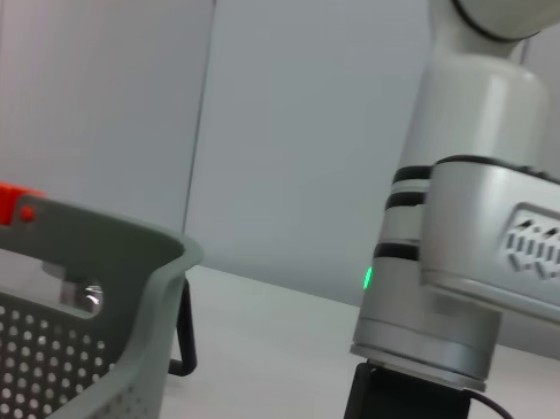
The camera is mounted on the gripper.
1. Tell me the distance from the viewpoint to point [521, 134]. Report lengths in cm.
38.2cm, roughly.
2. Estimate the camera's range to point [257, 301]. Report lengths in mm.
Somewhere near 862mm.
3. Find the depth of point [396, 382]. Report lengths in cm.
Approximately 36.0cm.
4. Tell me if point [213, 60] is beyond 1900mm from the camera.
No.
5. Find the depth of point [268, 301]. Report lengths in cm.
86.9cm from the camera.
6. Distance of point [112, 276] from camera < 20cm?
No.
